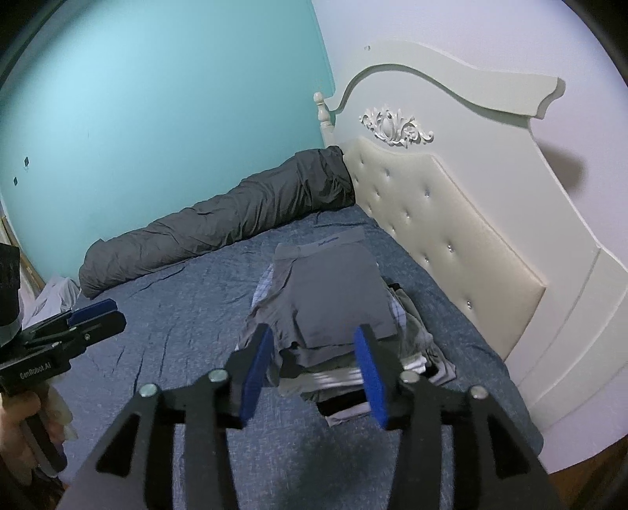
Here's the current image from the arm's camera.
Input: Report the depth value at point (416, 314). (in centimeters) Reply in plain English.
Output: I'd estimate 48.7 centimeters.
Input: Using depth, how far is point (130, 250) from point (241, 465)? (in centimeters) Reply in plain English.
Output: 121.9 centimeters
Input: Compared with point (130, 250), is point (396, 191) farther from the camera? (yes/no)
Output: no
